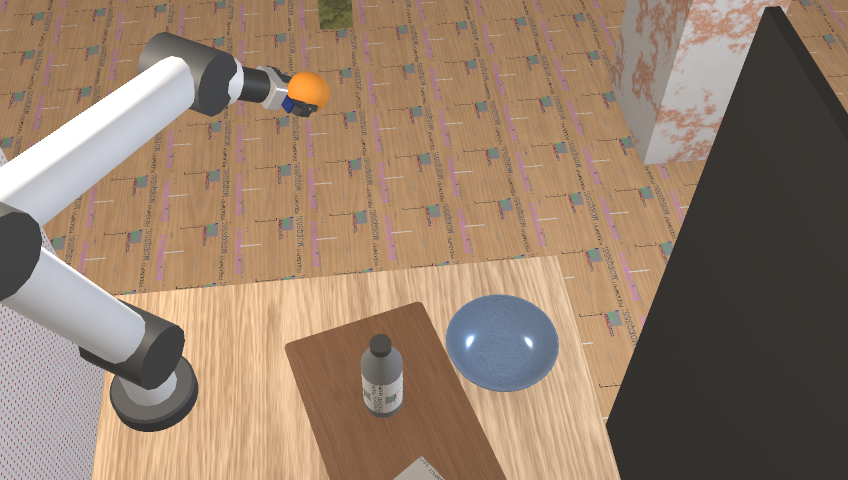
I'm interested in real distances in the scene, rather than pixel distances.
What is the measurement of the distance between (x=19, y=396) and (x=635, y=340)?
4.967ft

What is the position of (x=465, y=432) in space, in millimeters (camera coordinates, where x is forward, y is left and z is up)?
(1265, -61, -283)

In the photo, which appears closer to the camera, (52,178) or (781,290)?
(52,178)

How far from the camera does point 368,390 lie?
1228 millimetres

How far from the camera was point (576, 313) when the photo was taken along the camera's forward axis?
88.68 inches

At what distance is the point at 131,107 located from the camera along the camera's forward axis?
1.055 metres

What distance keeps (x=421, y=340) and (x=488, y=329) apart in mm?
108

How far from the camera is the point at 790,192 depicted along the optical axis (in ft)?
3.621

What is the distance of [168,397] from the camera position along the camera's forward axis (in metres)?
1.256

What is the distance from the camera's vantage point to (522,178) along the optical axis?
2.553 metres

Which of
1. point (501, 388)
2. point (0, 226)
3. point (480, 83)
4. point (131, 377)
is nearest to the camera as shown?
point (0, 226)

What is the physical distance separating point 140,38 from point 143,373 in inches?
82.33

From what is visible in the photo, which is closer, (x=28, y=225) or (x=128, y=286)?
(x=28, y=225)

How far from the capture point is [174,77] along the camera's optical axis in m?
1.147

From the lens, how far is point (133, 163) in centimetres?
257.3

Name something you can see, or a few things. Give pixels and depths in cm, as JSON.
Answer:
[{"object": "bowl", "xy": [502, 343], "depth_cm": 135.8}]

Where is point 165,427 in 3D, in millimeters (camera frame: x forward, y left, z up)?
(1256, 378, -274)

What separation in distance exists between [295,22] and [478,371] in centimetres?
201.2
